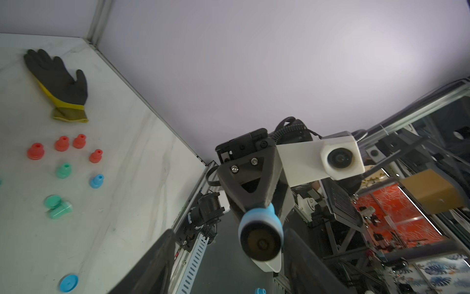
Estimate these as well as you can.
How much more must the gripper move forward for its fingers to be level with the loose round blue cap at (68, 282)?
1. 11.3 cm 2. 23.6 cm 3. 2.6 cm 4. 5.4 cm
1.

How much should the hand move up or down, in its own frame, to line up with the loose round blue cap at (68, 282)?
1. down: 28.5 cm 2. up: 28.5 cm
1.

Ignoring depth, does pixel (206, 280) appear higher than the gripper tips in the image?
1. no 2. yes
1.

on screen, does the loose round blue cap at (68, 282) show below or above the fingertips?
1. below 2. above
1.

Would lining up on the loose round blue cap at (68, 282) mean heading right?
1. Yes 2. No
2.

